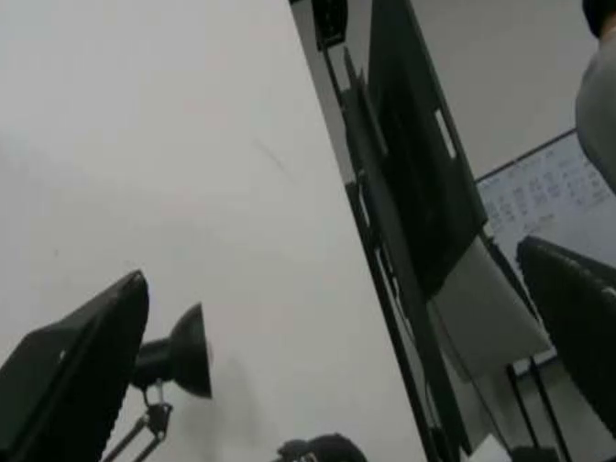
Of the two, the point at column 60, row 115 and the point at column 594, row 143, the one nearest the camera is the point at column 60, row 115.
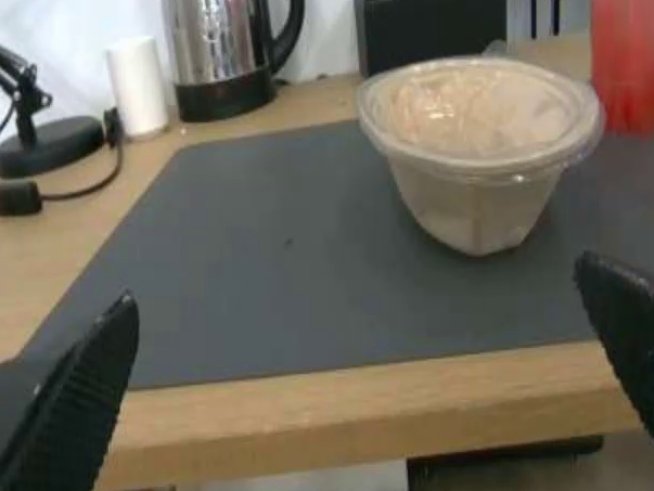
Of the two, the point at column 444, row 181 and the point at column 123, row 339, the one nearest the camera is the point at column 123, row 339.
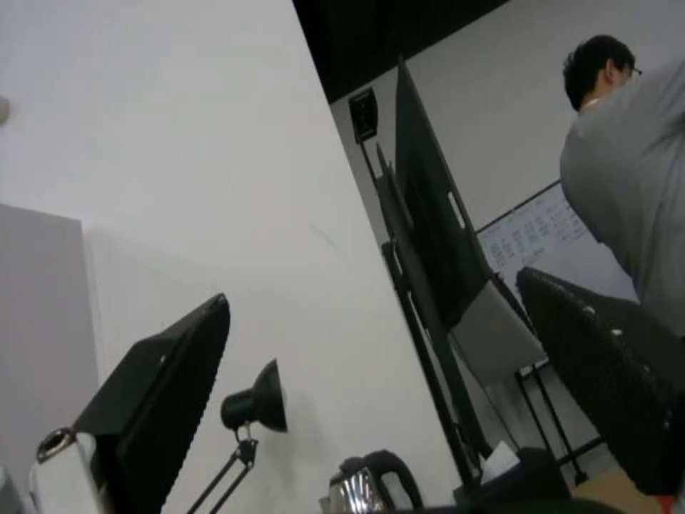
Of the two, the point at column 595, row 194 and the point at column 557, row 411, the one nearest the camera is the point at column 595, row 194.
